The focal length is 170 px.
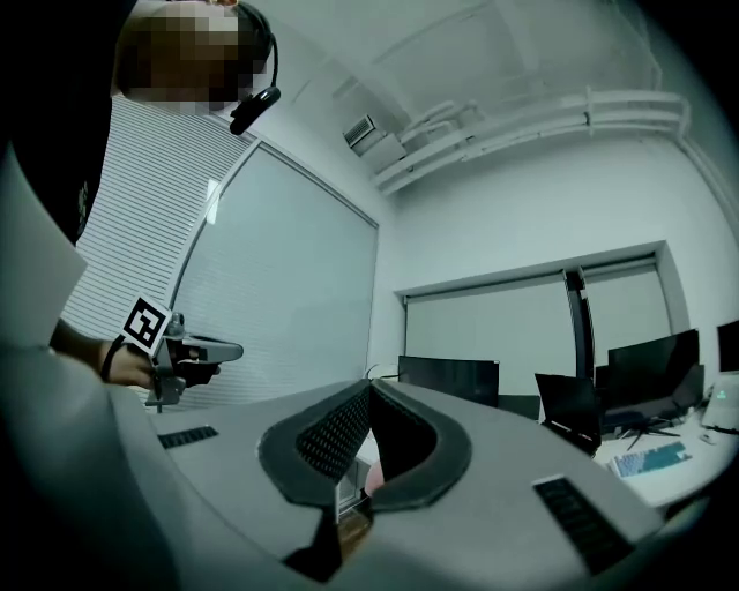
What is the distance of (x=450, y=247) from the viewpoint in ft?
4.35

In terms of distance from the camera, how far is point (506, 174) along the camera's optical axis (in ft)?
3.62

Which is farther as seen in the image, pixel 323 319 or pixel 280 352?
pixel 323 319

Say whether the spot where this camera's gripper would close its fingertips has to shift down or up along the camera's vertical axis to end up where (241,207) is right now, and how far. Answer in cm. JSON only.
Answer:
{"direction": "up", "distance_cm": 51.5}

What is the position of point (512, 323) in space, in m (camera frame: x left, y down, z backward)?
(-0.956, 0.201, -0.996)

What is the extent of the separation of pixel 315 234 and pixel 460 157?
54.02 inches

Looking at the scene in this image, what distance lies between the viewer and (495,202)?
1.14 meters

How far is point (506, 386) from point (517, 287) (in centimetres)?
67.8

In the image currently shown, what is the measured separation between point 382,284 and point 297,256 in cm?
75.5

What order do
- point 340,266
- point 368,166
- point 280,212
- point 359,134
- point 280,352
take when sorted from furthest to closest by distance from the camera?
point 368,166, point 359,134, point 340,266, point 280,212, point 280,352

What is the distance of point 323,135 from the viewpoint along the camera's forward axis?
119.6 centimetres

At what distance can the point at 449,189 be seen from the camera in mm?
1484

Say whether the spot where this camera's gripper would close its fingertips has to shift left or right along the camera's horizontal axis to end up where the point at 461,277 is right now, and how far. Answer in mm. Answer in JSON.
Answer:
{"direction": "right", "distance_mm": 664}

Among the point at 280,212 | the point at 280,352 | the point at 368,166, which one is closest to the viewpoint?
the point at 280,352

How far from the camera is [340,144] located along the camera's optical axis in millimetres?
1338

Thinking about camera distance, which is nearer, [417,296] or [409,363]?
[409,363]

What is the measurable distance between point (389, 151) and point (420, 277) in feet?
4.22

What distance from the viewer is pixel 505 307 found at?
3.467 ft

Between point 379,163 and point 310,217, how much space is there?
112.2 centimetres

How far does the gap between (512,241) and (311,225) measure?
137.5 centimetres

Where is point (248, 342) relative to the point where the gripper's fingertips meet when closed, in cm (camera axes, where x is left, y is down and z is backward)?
(57.0, 17.2, -59.8)

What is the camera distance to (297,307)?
91.9 centimetres

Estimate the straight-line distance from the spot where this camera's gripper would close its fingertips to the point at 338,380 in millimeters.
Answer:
1075

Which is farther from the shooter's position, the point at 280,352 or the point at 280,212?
the point at 280,212

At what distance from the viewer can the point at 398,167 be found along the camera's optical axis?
1.39 meters

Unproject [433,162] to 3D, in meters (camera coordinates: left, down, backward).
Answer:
(-0.549, -1.181, -1.290)

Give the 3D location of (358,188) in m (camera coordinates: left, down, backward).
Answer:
(0.122, -0.960, -1.440)
